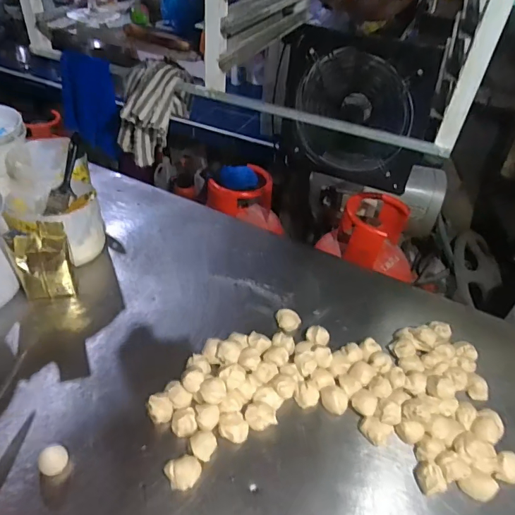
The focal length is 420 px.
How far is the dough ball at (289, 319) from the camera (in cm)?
85.4
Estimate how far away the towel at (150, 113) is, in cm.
73.9
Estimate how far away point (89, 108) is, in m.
0.777
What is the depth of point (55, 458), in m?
0.612
